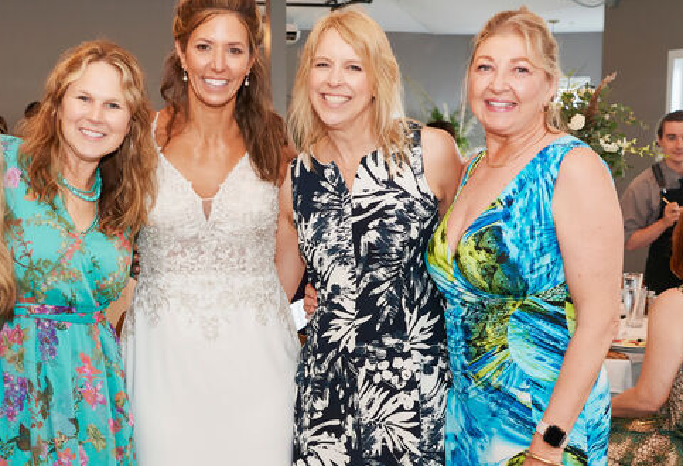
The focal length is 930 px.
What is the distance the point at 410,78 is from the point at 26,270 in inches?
550

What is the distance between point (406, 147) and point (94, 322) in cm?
83

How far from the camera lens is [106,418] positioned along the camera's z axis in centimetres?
199

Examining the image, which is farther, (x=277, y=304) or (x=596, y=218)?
(x=277, y=304)

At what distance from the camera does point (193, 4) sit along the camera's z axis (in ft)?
7.41

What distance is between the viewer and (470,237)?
1978 millimetres

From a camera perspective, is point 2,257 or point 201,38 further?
point 201,38

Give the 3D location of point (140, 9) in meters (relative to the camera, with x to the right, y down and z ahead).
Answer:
(-2.08, -2.31, 9.64)

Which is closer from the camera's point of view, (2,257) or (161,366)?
(2,257)

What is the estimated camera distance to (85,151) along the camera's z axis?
1.96 m

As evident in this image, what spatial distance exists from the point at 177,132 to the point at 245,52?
27 centimetres

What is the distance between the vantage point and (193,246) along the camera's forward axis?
2.23 metres

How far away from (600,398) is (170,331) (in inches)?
38.6

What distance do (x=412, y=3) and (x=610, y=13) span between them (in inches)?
135

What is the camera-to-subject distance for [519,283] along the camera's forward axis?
1.96 meters

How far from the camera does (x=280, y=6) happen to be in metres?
10.3

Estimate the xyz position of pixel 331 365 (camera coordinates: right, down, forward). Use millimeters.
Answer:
(-24, 310, 2172)

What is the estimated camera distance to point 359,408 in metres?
2.15

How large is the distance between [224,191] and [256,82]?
307mm

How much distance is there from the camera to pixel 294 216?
226cm

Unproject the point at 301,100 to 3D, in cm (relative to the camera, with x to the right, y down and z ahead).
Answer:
(-10, -32, 227)
